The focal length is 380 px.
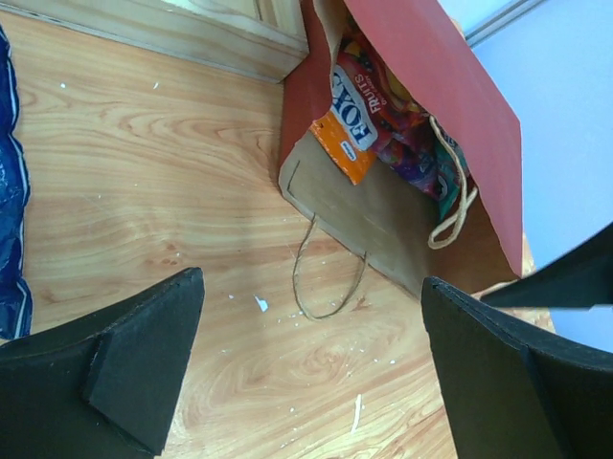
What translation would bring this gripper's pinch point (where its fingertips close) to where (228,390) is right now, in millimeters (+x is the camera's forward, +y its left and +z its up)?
(116, 59, -94)

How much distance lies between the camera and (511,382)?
8.1 centimetres

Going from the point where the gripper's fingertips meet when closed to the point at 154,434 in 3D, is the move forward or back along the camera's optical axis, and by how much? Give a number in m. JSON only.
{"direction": "back", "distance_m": 0.043}

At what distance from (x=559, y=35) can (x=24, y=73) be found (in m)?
0.858

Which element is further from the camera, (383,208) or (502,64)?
(502,64)

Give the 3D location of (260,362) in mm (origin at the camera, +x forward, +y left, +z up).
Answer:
(287, 40, -100)

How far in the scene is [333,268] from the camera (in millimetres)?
363

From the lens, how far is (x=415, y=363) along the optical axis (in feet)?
1.337

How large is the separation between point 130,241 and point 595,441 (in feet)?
0.830

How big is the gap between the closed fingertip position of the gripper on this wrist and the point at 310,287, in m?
0.192

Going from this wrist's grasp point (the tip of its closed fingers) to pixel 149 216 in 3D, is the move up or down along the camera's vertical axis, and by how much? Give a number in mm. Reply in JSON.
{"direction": "up", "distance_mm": 30}

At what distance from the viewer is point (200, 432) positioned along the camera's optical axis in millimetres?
246

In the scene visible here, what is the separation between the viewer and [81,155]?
0.241 m

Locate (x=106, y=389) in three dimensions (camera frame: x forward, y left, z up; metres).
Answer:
(0.081, 0.045, -0.034)

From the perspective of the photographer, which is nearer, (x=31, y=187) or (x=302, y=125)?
(x=31, y=187)

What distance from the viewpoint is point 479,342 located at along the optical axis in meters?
0.096

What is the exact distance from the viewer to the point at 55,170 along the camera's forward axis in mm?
229

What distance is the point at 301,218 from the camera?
35.3cm

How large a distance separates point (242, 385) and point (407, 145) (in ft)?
1.091

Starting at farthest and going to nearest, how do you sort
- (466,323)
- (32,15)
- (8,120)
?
(32,15) → (8,120) → (466,323)

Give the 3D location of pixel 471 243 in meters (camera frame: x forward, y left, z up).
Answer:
(0.416, -0.178, -0.012)

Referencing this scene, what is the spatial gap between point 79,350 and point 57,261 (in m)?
0.181

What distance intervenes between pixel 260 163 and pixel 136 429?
0.876ft

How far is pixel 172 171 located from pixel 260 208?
0.078 meters

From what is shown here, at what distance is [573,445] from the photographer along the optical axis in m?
0.065

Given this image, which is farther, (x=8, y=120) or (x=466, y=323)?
(x=8, y=120)

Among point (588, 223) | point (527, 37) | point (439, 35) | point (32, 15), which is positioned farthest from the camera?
point (527, 37)
